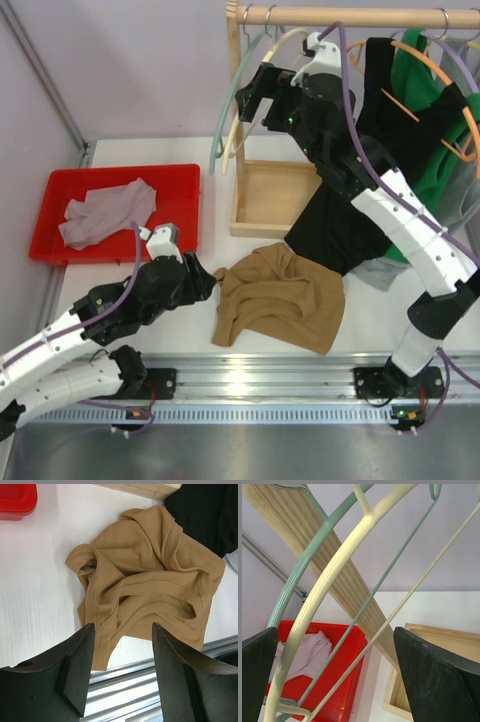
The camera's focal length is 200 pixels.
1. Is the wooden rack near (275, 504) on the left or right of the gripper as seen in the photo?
Left.
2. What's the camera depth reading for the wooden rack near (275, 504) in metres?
The depth is 0.141 m.
